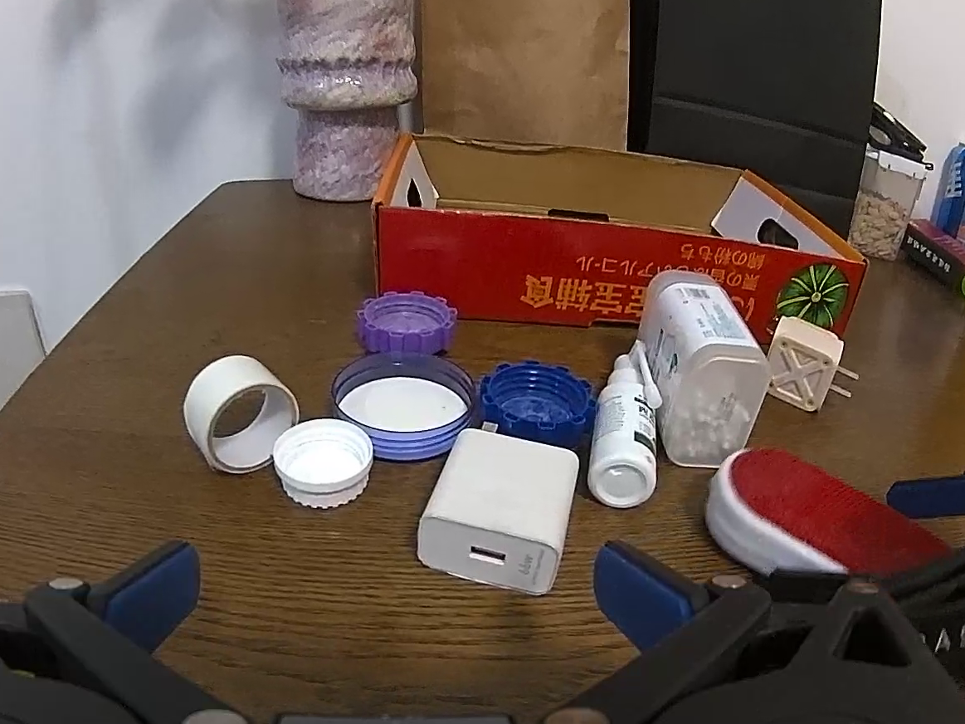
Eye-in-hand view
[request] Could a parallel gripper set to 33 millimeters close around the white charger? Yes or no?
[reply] No.
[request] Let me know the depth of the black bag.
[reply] Around 433 millimeters.
